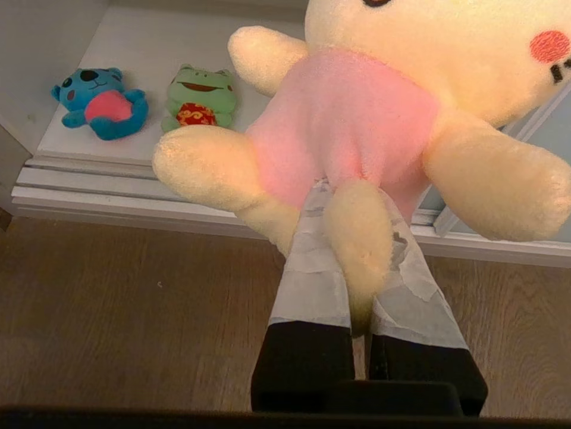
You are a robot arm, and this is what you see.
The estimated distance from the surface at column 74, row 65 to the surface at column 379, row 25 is 0.87 meters.
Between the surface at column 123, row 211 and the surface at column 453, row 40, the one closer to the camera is the surface at column 453, row 40.
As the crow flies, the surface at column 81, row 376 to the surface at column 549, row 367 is 0.79 meters.
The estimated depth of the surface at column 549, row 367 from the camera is 0.63 meters.
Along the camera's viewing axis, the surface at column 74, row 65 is 0.82 meters out.
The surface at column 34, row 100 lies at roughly 0.73 meters from the camera.
